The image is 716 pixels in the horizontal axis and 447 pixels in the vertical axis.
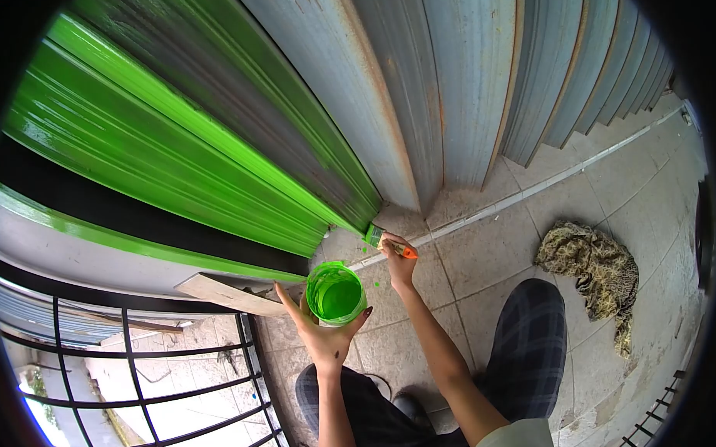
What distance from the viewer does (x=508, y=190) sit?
0.543 m

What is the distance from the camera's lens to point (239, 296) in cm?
50.3

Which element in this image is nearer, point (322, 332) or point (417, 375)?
point (322, 332)

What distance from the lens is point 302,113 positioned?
0.901 feet

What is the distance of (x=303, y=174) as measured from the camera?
0.321 meters

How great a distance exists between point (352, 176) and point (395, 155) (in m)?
0.121

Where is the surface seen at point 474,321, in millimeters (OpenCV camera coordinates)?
(299, 246, 517)

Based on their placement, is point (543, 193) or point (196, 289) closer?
point (196, 289)

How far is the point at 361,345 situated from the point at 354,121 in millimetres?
550

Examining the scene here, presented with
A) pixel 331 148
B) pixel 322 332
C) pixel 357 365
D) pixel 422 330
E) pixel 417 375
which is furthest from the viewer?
pixel 357 365

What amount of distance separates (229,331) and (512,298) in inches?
35.10

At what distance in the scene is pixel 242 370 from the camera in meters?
0.656

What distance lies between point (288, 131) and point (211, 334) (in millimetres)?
889

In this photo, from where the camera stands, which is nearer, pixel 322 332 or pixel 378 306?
pixel 322 332

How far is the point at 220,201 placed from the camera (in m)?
0.330

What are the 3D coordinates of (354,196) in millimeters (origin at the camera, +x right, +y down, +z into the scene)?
(-8, -53, 470)

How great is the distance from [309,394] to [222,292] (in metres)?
0.310

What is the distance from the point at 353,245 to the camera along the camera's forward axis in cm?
64.7

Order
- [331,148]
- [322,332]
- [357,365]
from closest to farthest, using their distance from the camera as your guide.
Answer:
[322,332] → [331,148] → [357,365]

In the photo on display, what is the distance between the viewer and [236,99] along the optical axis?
0.190 m

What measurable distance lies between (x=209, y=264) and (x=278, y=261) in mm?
271

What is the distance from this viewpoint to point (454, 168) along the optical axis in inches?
19.75

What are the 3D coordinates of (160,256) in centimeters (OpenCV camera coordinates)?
(-30.2, 4.7, 26.7)
